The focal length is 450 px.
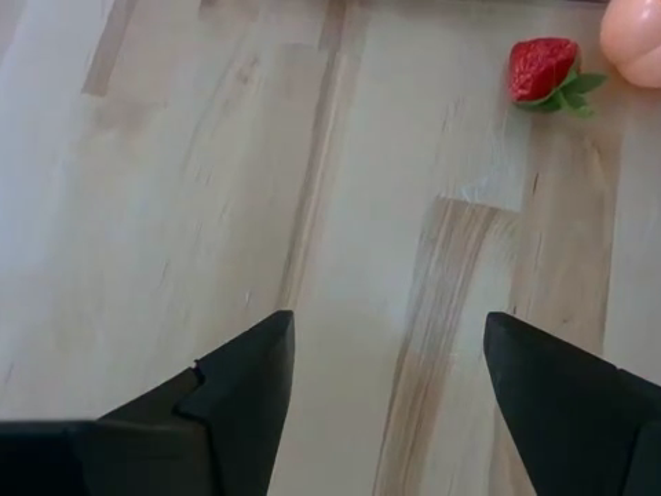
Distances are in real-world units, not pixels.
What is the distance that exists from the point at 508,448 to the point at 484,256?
3.23 inches

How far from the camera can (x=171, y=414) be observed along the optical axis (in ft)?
0.20

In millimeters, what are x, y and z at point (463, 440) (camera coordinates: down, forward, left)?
(81, 184, -56)

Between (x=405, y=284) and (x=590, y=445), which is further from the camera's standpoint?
(x=405, y=284)

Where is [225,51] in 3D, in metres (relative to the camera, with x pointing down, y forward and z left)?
(-0.098, 0.225, 0.052)

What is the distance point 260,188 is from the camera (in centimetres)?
21.0

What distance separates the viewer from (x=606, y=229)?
19.9 cm

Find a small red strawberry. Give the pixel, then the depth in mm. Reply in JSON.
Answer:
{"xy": [543, 69], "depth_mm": 191}

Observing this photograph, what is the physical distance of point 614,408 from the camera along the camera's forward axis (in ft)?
0.20

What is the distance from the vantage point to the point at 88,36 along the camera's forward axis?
0.23m

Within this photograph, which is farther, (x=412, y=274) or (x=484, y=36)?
(x=484, y=36)

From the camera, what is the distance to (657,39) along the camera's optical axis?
0.18m

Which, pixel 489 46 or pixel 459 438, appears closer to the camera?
pixel 459 438

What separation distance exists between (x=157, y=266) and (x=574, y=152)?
0.20m

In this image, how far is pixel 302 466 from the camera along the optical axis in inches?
7.25

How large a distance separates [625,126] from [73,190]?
0.871 feet

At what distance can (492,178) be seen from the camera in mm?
206

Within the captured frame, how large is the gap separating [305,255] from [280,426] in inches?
4.52
